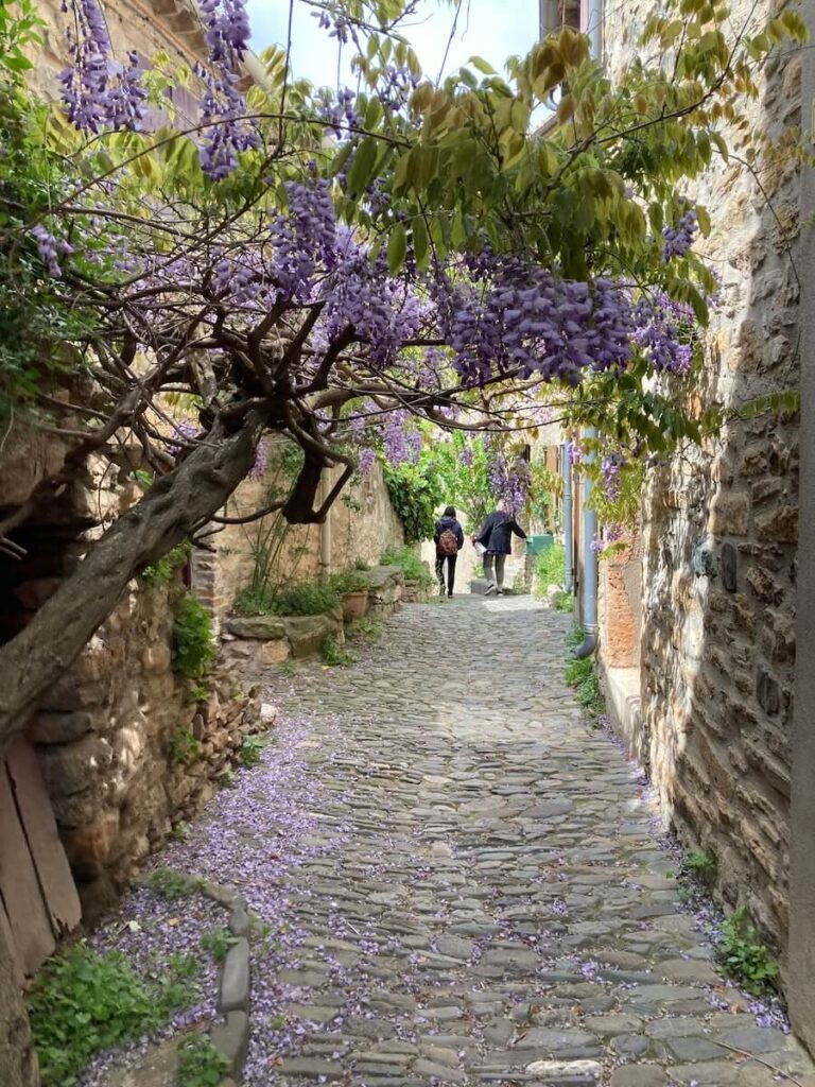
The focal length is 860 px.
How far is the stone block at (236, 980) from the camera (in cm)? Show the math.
Edges: (240, 938), (232, 1011)
Physical size ~ 22.3 cm
Apparent size = sqrt((240 - 232)**2 + (1011 - 938)**2) = 73 px
Distance = focal length * physical size / apparent size = 860 * 22.3 / 73 = 262.7 cm
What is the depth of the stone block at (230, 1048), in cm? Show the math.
Edges: (237, 1010), (229, 1076)
Physical size ~ 18.4 cm
Apparent size = sqrt((237 - 229)**2 + (1076 - 1010)**2) = 66 px
Distance = focal length * physical size / apparent size = 860 * 18.4 / 66 = 239.8 cm
